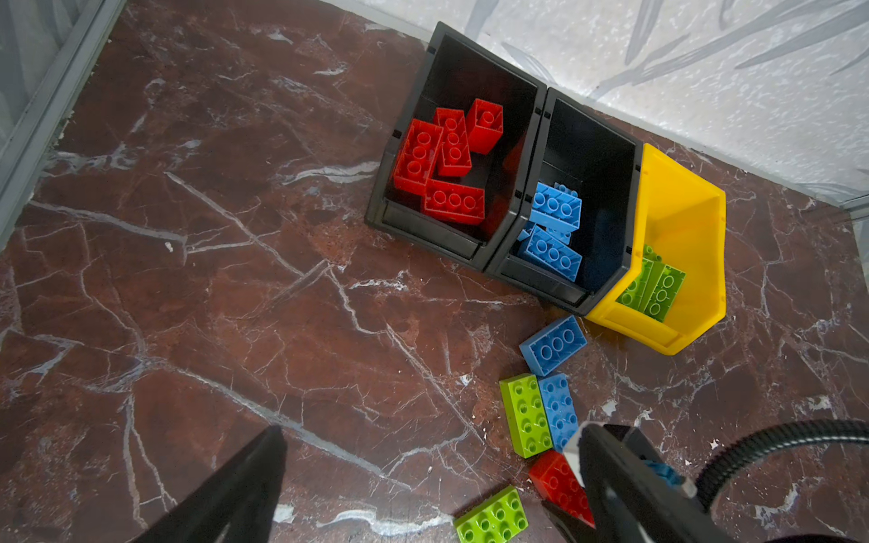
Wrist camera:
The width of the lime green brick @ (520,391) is 4 centimetres.
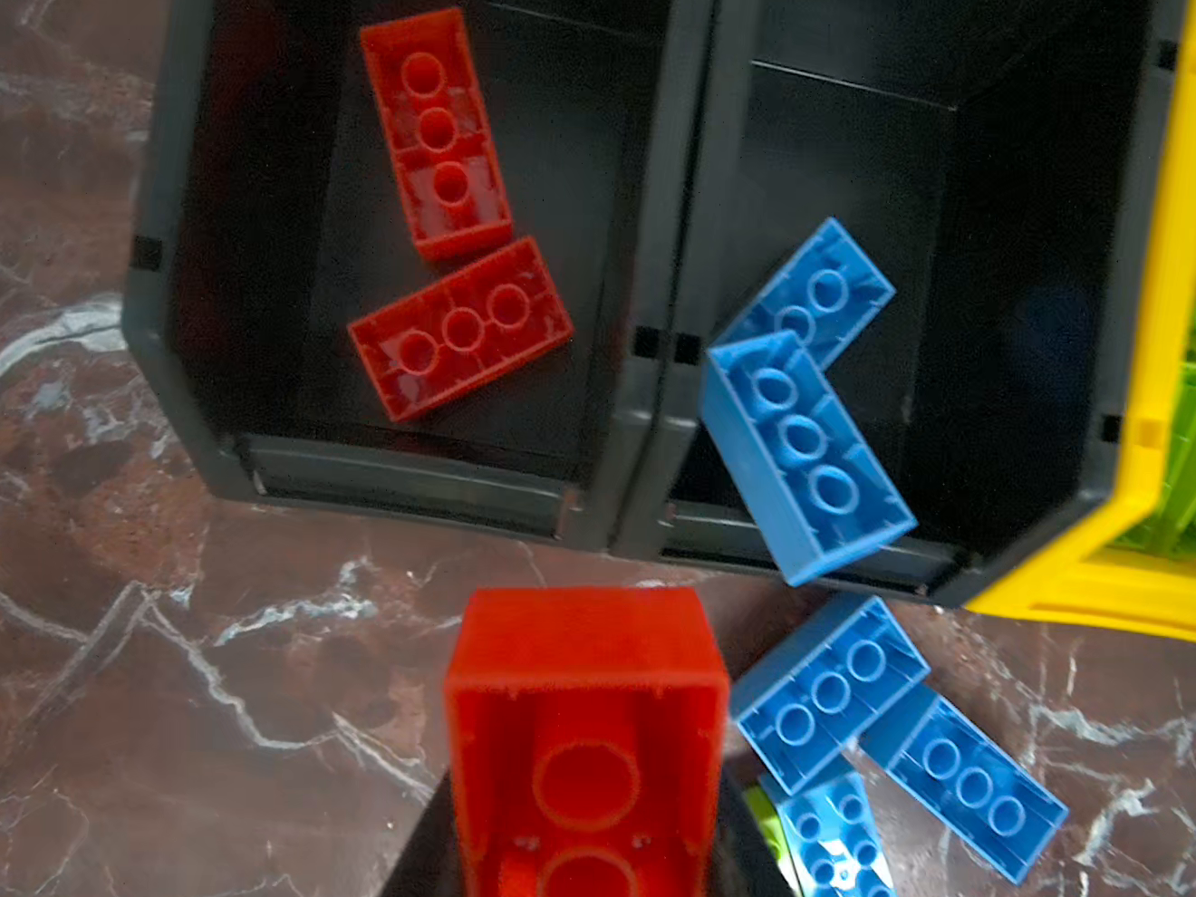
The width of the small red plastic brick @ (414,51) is 3 centimetres.
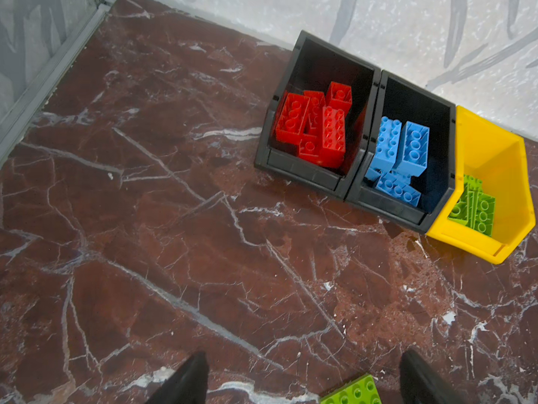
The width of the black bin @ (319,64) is 12 centimetres.
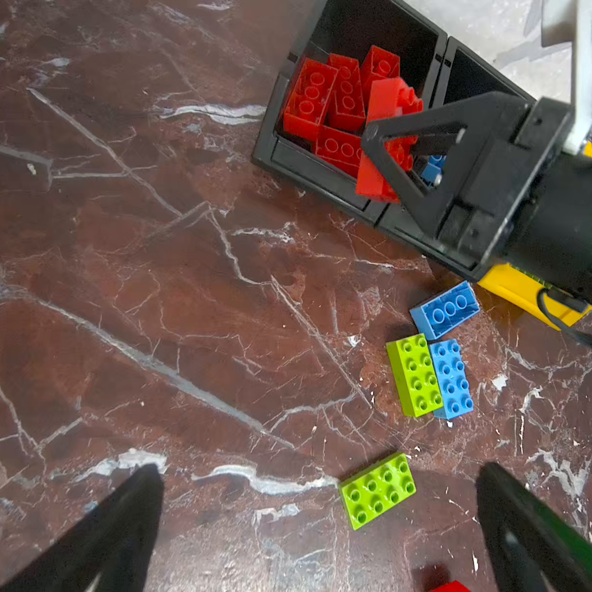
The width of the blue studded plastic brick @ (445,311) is 3 centimetres.
